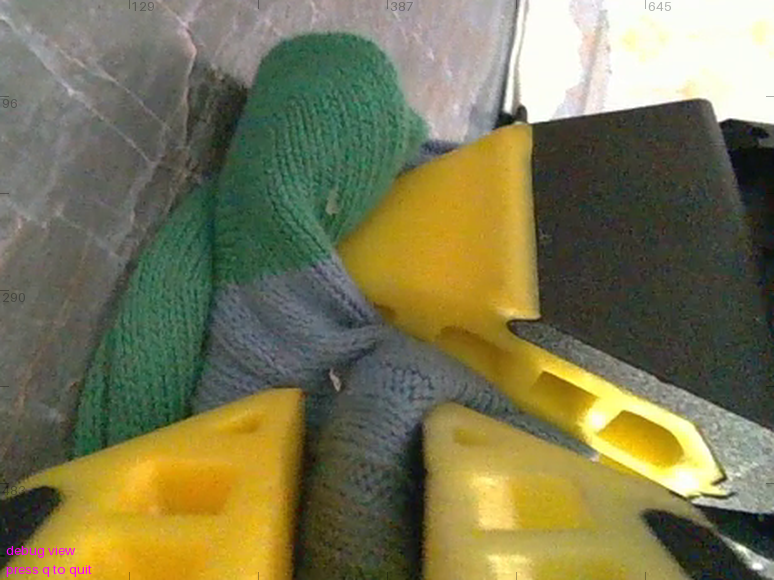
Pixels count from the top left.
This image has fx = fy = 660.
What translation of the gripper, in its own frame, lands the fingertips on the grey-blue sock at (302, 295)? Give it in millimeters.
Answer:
7 millimetres to the left, then 19 millimetres up, then 9 millimetres forward
